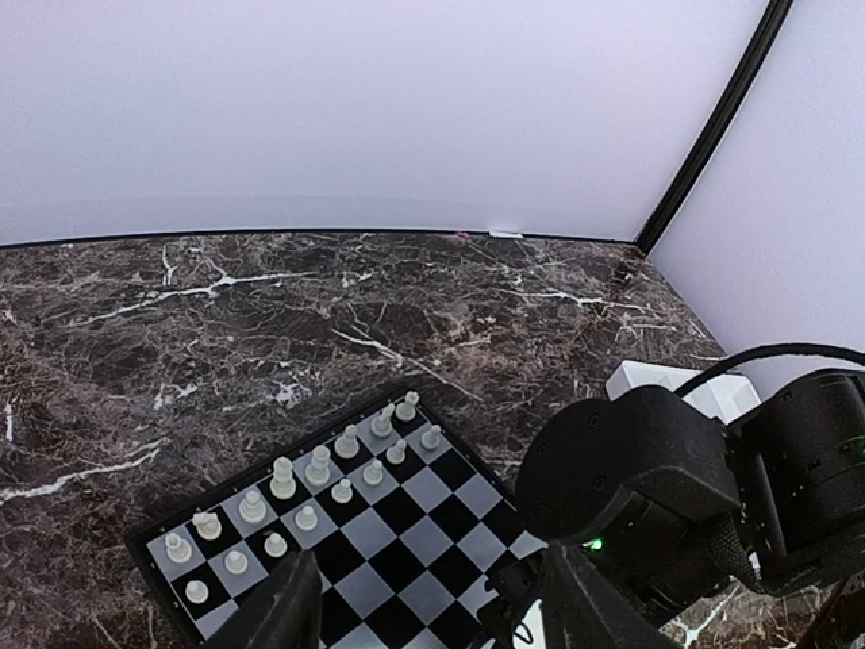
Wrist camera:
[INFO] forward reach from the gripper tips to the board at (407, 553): 6.2 inches
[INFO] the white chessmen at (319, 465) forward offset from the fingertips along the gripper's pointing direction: 7.3 inches
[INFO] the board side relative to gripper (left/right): left
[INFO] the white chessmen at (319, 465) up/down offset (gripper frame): 5.2 inches down
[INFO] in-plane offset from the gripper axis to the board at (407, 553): 0.5 inches left, 7.7 inches down
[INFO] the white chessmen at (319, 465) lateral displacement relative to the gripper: 3.0 inches left
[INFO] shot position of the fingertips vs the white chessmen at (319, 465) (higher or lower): lower
